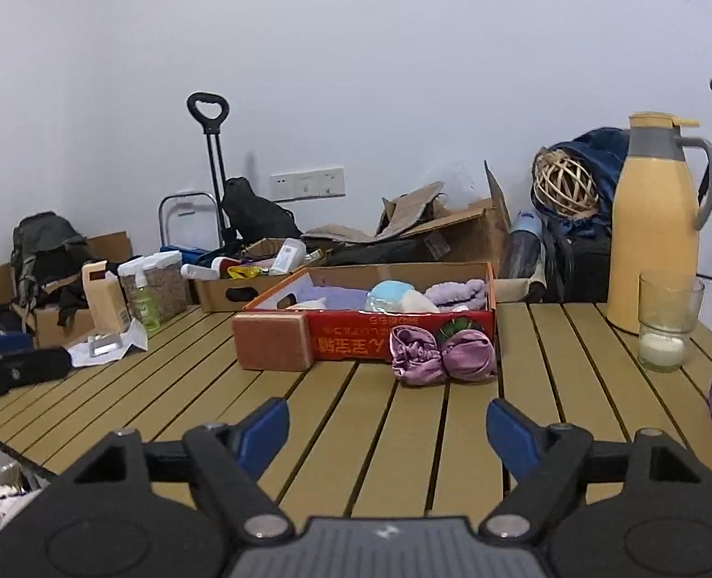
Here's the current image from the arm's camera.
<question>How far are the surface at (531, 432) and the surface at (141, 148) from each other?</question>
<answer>169 cm.</answer>
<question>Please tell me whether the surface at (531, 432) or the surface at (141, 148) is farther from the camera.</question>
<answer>The surface at (141, 148).</answer>
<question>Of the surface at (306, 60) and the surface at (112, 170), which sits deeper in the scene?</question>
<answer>The surface at (112, 170).</answer>
